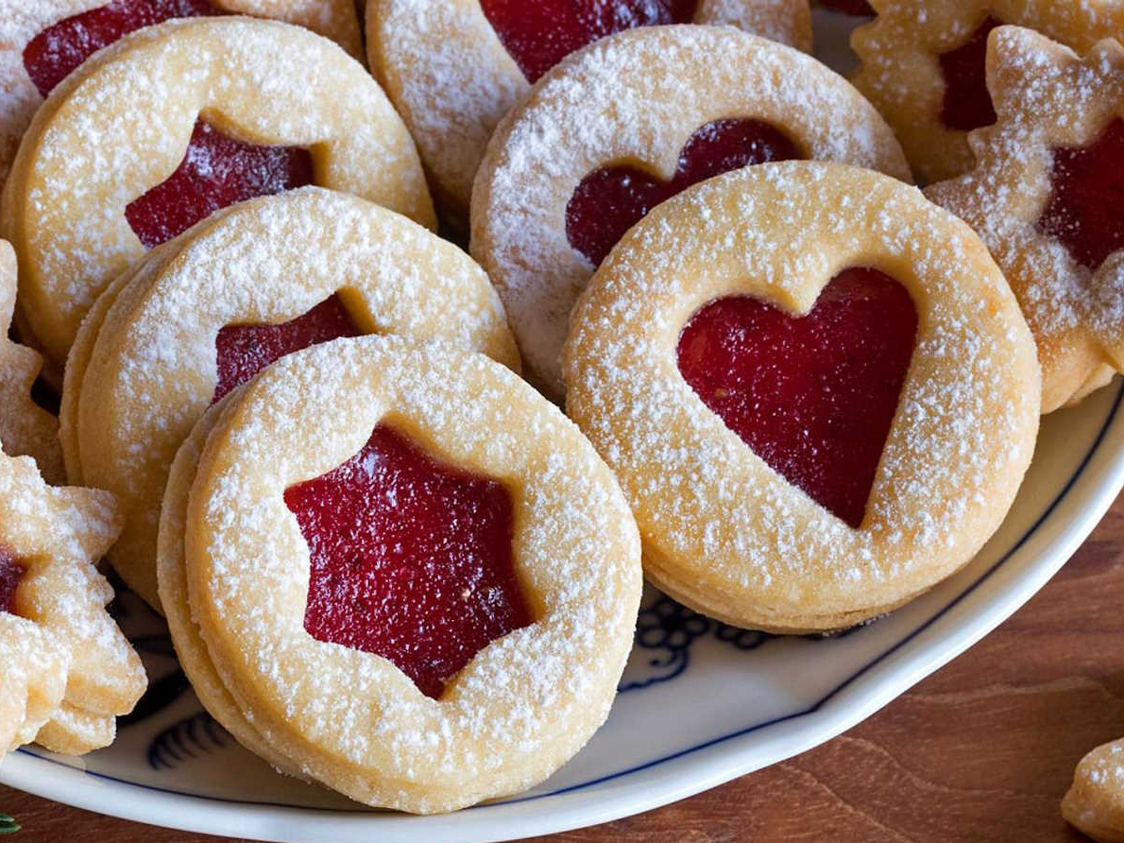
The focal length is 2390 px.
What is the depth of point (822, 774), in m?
0.300
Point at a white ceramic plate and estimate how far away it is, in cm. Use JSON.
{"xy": [656, 706], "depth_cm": 28.3}
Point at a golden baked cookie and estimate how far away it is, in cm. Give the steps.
Pixel: (401, 571)
Opposite edges: (206, 419), (597, 724)
Apparent size = √((597 - 206)² + (724 - 419)²) = 496 px
Actual size ≈ 5.5 cm
Distance from the camera = focal length × actual size / apparent size = 2390 × 5.5 / 496 = 26.5 cm
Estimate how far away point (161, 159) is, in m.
0.284
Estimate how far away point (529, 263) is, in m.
0.290
